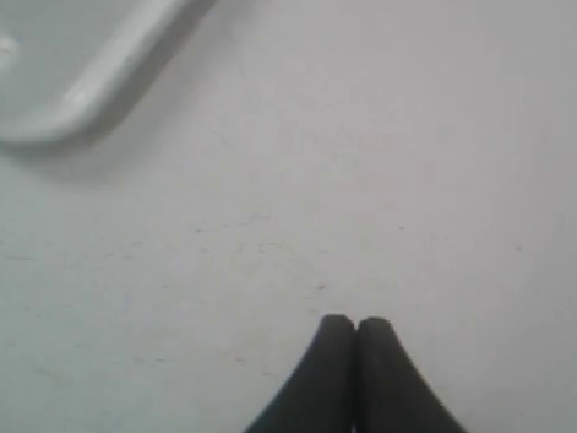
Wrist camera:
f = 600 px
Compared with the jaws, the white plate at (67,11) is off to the left.
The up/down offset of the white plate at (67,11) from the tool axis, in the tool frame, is 58 millimetres up.
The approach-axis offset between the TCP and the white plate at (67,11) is 179 millimetres.
